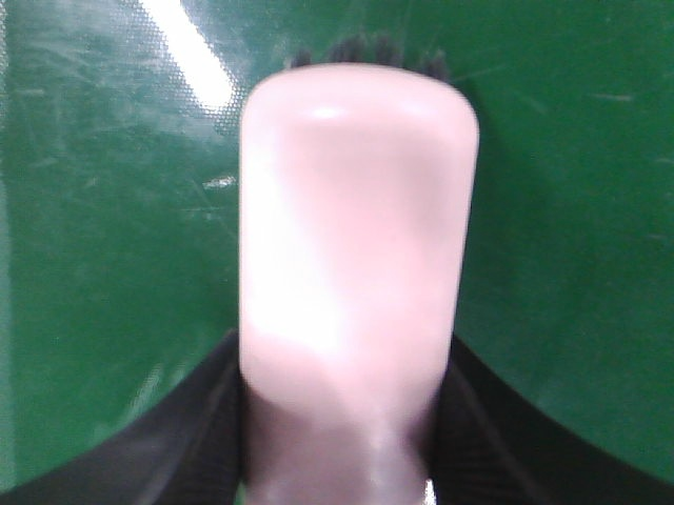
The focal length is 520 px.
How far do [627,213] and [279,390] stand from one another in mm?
114

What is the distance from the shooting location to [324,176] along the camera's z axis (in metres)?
0.09

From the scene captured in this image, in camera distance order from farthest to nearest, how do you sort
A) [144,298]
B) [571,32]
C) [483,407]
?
[144,298] → [571,32] → [483,407]

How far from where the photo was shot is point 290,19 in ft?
0.46

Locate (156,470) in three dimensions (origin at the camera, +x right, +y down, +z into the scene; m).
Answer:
(-0.023, 0.030, 0.067)

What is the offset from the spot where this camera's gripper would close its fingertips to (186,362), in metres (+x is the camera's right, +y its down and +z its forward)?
(-0.050, 0.012, 0.053)

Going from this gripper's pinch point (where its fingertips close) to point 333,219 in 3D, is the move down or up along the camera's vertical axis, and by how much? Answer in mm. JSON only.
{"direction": "up", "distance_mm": 33}

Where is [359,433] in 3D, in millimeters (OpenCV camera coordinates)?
(5, 40, 105)

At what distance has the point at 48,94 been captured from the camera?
0.487 feet

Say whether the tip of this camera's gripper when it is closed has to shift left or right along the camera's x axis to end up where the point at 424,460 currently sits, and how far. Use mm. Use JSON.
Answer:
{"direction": "right", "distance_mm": 19}

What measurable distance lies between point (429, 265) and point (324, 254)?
0.067 feet

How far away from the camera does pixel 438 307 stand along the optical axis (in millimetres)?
104

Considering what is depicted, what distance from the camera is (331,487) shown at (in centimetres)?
10.8

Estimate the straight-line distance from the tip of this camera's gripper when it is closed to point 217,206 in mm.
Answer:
64

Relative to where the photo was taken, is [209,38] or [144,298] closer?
[209,38]

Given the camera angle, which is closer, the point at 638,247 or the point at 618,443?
the point at 638,247

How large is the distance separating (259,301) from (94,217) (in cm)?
8.3

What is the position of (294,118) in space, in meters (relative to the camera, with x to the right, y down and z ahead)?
(-0.007, -0.021, 0.092)

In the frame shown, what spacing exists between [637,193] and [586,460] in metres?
0.11

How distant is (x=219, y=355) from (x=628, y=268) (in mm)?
124

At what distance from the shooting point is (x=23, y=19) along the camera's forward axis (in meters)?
0.14

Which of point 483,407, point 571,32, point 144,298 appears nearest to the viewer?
point 483,407

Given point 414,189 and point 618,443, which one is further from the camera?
point 618,443

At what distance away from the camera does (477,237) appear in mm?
157

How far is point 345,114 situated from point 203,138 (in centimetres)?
7.2

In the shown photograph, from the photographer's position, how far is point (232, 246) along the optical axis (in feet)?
0.52

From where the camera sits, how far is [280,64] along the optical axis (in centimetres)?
14.4
